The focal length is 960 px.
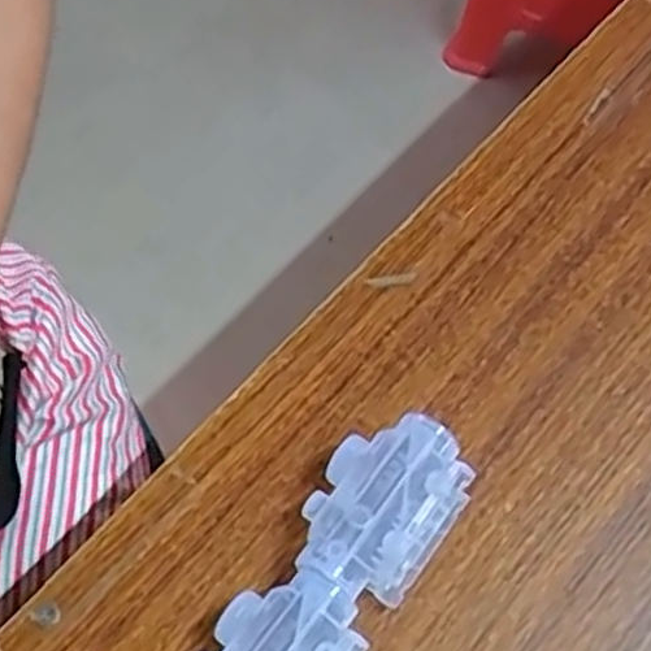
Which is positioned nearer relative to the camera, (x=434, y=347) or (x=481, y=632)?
(x=481, y=632)

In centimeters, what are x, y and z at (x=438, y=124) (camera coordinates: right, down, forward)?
(15.8, -28.3, 137.8)

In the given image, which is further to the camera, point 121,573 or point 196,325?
point 196,325

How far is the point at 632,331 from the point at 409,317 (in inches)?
3.48

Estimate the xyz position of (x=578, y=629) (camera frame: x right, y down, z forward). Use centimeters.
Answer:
(8.7, 10.5, 33.4)

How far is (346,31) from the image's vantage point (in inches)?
58.00

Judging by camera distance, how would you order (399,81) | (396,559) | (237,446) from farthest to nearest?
(399,81), (237,446), (396,559)

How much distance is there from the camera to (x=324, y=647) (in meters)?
0.303

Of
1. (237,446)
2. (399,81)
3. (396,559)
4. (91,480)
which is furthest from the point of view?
(399,81)

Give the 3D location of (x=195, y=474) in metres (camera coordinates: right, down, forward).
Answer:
(-0.049, 0.057, 0.360)

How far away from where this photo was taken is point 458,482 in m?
0.335

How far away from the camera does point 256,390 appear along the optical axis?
378mm

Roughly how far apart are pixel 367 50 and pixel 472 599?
123.2 cm

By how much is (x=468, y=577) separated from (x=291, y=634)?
0.236 ft

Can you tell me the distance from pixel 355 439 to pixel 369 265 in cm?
8.9

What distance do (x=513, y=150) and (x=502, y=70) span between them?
0.929 meters

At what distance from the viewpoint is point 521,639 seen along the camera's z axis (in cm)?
33.3

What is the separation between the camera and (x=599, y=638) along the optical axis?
333mm

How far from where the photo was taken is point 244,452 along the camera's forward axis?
1.194ft

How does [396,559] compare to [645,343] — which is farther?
[645,343]

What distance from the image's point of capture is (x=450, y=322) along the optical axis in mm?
395

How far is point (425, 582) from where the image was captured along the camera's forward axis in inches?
13.45

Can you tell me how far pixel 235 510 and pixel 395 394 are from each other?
0.256 feet
